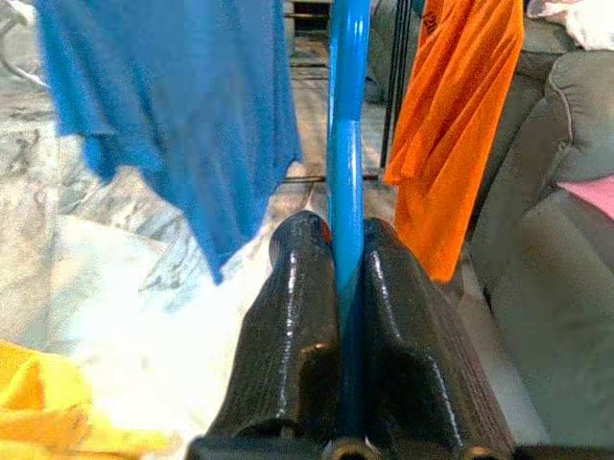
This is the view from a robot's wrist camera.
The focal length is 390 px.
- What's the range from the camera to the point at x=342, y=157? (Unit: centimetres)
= 8.6
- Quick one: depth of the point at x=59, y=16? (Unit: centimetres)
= 37.2
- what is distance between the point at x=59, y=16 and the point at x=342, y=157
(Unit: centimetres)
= 42.0
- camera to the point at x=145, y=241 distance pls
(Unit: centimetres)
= 102.5
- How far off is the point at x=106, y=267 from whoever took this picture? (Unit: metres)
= 0.963
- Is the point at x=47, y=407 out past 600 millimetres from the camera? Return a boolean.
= false
